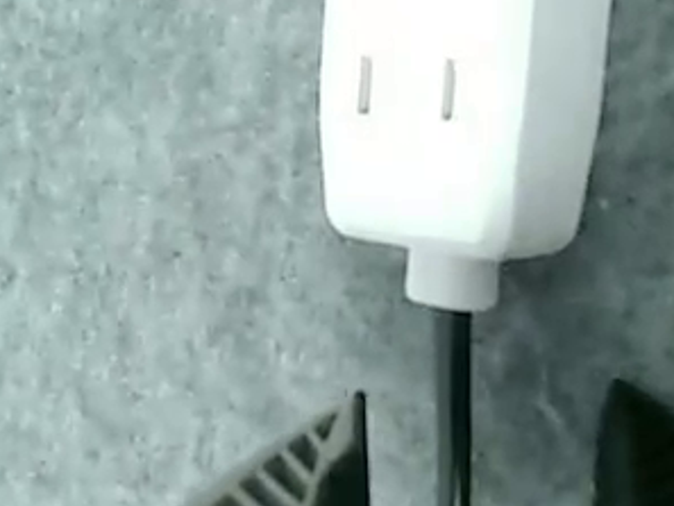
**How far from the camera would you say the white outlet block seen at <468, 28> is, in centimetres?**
11.7

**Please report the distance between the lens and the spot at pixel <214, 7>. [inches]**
7.1

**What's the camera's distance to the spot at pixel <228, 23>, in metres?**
0.179

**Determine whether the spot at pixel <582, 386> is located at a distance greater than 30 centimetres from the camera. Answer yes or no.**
No.

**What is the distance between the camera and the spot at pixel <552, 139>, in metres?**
0.119

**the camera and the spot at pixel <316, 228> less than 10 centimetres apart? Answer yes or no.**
No.

